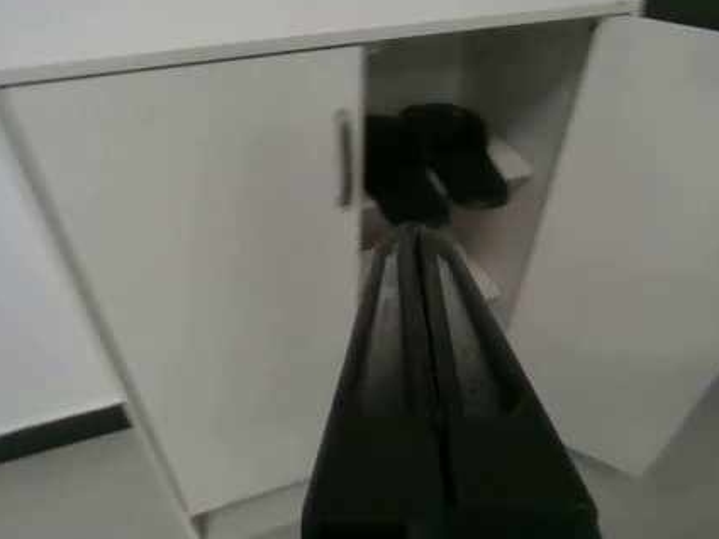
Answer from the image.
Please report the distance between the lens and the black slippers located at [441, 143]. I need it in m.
It's roughly 0.737 meters from the lens.
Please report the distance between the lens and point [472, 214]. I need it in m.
It's roughly 0.912 meters from the lens.
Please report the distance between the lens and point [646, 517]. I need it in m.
It's roughly 1.040 meters from the lens.
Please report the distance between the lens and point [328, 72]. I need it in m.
It's roughly 0.461 meters from the lens.
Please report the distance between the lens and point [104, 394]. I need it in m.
It's roughly 1.051 meters from the lens.
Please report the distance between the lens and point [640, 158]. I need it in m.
It's roughly 0.604 meters from the lens.
